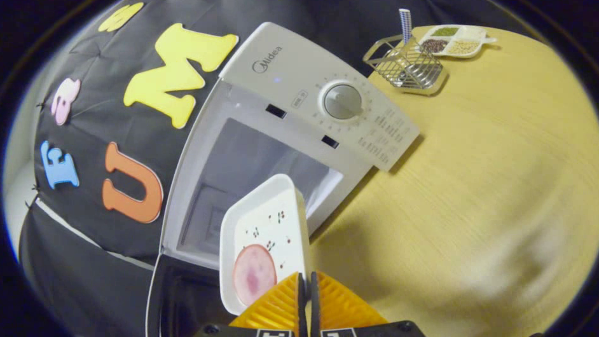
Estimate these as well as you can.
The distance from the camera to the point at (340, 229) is 292 millimeters.
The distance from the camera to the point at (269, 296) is 91 millimeters.
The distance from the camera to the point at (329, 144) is 248 millimeters.
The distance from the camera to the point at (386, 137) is 218 millimeters.
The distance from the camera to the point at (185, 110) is 525 millimeters.
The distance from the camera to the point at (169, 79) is 479 millimeters.
